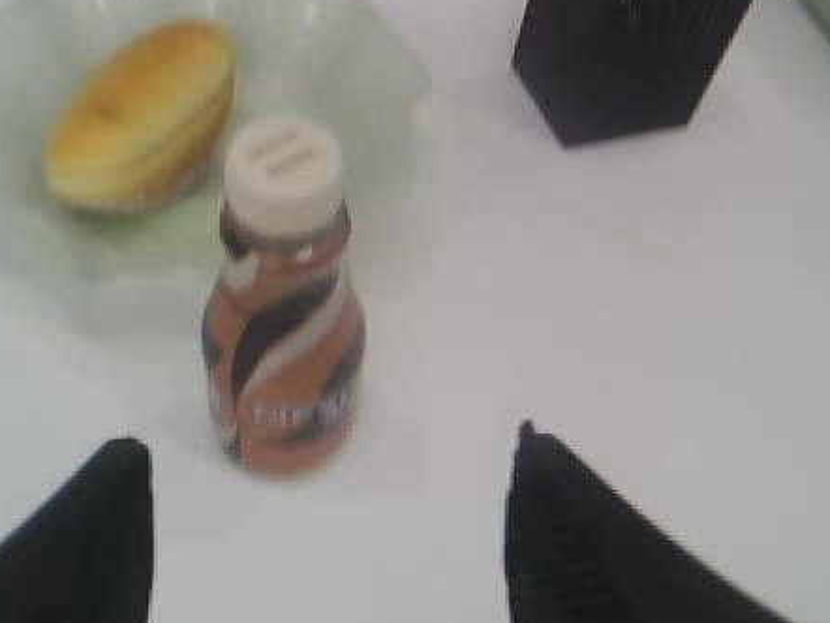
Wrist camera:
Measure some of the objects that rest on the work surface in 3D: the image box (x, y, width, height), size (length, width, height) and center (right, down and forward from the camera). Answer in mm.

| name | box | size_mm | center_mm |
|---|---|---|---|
| brown bottle | [203, 118, 163, 357] | [42, 39, 164] | [-43, 13, 300] |

